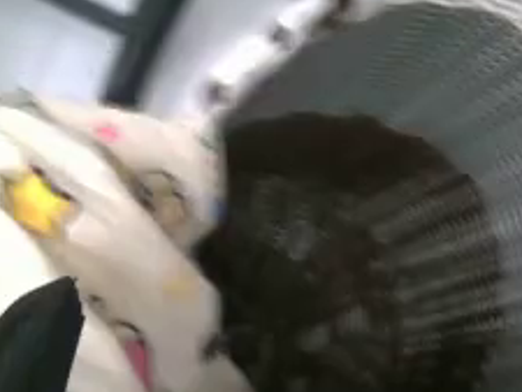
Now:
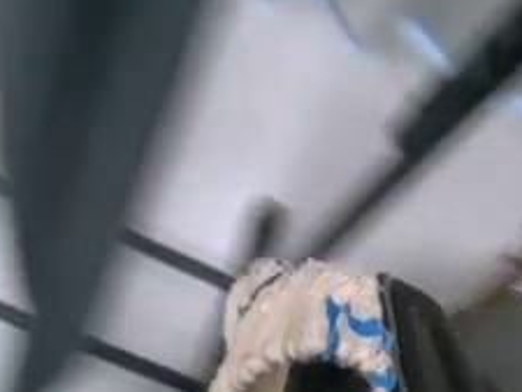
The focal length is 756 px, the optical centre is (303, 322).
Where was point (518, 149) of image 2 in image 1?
out of view
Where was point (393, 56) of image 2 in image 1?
out of view
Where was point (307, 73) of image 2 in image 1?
out of view
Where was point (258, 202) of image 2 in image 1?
out of view
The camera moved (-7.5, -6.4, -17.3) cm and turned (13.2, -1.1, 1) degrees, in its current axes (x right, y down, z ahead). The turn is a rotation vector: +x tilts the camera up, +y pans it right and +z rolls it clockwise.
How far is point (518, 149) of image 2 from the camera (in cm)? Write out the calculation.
Match in image 1: out of view, so can't triangulate
Estimated depth ≈ 124.0 cm
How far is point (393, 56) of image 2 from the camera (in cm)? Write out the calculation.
Match in image 1: out of view, so can't triangulate
Estimated depth ≈ 118.5 cm
